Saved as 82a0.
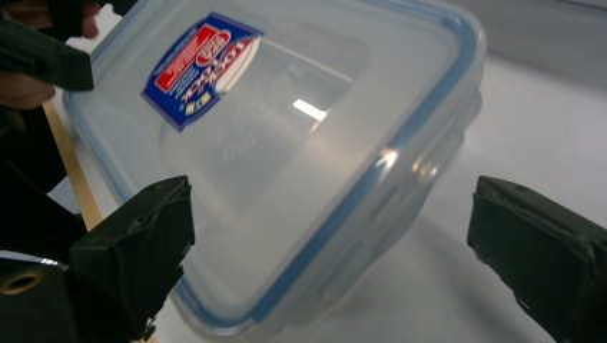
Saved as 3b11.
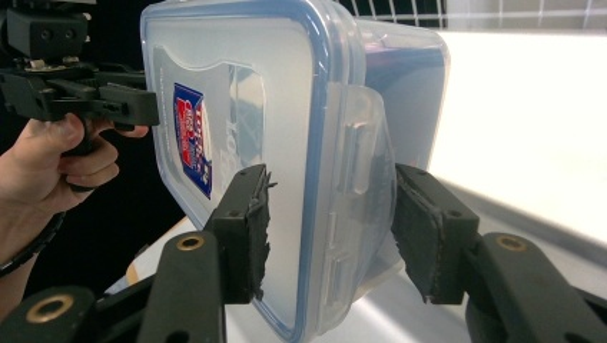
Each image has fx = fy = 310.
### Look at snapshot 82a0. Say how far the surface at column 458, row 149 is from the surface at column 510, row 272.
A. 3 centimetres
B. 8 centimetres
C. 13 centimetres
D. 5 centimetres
B

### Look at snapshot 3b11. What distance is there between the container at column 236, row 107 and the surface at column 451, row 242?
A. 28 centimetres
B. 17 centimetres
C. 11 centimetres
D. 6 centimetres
C

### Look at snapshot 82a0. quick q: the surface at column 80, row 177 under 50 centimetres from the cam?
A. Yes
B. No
A

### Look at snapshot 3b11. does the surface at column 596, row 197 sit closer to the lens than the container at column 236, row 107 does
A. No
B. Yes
A

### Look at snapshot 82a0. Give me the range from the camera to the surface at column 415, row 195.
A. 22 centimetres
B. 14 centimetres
B

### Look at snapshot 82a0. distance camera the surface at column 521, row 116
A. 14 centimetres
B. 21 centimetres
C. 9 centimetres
A

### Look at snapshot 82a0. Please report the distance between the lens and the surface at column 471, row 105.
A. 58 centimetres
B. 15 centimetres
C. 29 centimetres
B

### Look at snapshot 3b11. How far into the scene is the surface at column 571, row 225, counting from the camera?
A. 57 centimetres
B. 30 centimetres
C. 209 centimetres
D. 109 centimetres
B

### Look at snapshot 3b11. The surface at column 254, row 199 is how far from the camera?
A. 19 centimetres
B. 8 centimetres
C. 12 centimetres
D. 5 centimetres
B

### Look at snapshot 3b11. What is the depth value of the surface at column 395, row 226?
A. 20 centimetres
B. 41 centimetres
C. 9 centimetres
C

